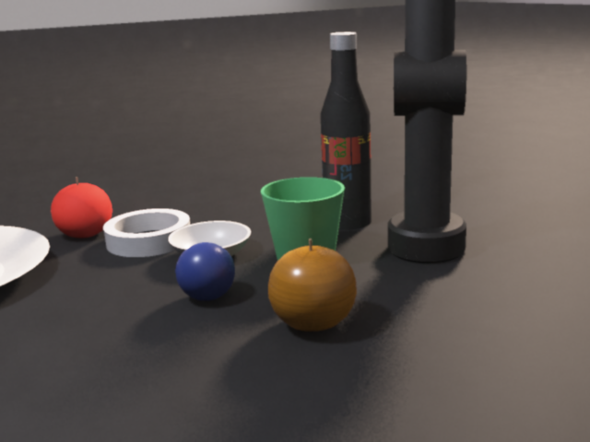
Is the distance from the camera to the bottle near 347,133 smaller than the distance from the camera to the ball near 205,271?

No

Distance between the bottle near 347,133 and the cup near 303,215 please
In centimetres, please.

14.9

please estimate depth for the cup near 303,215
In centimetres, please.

70.5

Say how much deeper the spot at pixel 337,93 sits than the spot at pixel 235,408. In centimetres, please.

29.3

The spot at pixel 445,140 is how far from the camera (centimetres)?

71.1

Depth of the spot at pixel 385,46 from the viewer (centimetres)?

286.5

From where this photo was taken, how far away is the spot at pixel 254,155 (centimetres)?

122.0

